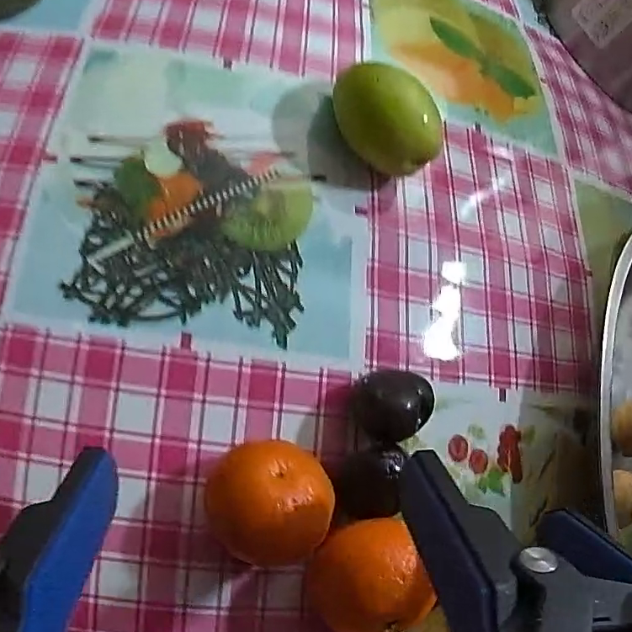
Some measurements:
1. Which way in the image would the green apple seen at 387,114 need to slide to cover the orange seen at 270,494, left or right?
left
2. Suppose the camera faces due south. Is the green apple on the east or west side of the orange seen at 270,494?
west
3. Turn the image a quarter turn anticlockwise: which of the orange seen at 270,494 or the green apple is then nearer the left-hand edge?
the green apple
